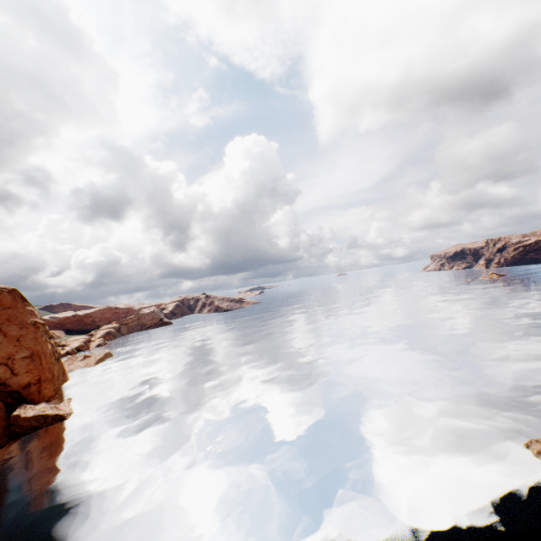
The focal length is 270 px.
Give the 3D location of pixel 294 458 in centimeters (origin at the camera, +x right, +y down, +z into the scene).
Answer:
(181, 1411, 2030)

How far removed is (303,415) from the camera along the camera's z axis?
2617 centimetres

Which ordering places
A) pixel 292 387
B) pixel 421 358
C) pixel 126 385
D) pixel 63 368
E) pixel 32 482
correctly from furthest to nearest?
pixel 63 368
pixel 126 385
pixel 421 358
pixel 292 387
pixel 32 482

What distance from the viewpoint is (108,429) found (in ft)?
97.1

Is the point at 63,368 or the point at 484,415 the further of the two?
the point at 63,368

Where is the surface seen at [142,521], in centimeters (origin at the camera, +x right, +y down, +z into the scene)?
(-794, 1560, 1678)

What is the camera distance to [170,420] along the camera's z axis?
29344mm

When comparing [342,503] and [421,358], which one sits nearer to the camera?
[342,503]

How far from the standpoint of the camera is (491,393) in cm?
2470

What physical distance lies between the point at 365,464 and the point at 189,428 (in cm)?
1718

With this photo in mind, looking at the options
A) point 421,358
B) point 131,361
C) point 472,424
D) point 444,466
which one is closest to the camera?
point 444,466

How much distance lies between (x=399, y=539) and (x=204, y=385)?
29778 mm

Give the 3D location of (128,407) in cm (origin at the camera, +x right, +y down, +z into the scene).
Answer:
(-1830, 1765, 3475)

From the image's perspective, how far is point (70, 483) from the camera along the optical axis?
70.4 ft

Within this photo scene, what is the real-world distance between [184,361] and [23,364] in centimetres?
2386

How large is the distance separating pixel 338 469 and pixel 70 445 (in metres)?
27.0

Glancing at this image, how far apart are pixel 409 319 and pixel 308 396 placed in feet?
122

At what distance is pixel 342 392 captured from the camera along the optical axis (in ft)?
97.0

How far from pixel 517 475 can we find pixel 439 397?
9688mm

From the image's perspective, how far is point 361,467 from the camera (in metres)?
18.4

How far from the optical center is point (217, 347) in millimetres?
60750

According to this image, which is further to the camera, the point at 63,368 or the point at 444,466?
the point at 63,368

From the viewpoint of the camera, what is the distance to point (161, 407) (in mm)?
33375
